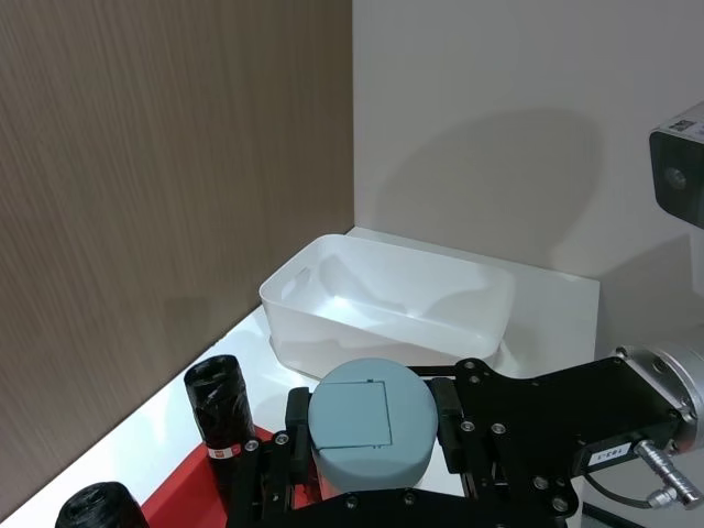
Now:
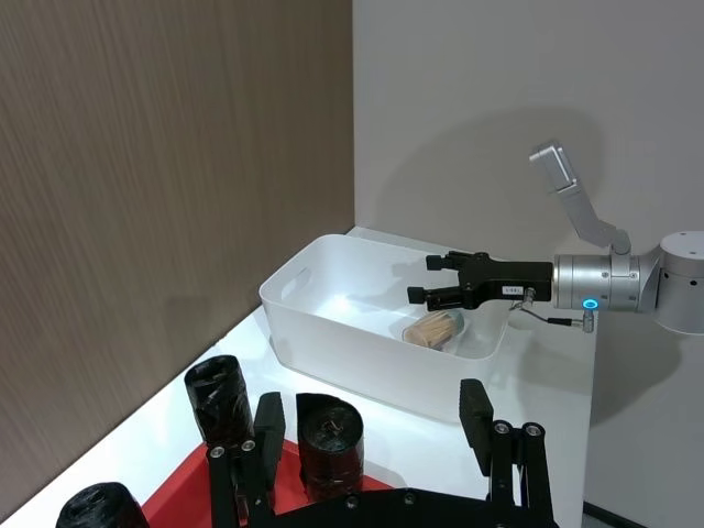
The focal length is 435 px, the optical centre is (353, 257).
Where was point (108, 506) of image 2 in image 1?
[107, 505]
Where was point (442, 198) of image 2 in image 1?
[442, 198]
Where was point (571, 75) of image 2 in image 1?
[571, 75]
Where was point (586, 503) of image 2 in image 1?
[586, 503]
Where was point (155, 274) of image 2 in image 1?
[155, 274]
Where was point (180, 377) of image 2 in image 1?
[180, 377]
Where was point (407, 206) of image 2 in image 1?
[407, 206]
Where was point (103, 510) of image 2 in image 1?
[103, 510]
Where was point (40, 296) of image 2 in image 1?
[39, 296]
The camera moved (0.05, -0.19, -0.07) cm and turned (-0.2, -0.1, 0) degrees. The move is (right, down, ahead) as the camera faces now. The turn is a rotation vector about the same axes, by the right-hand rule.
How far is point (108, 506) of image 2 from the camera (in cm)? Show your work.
Match in image 1: (107, 505)
Lens distortion: small
With the camera's turn undone = (107, 505) rotated by (0.2, 0.1, 0) degrees = (108, 503)
Shift in y = 503 - 506 = -3 px, too small to triangulate
Estimated depth: about 27.4 cm
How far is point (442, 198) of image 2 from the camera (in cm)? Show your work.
Match in image 1: (442, 198)
Lens distortion: small
With the camera's turn undone = (442, 198) rotated by (0.2, 0.1, 0) degrees = (443, 196)
Shift in y = 196 - 198 = -2 px, too small to triangulate
Estimated depth: about 83.2 cm
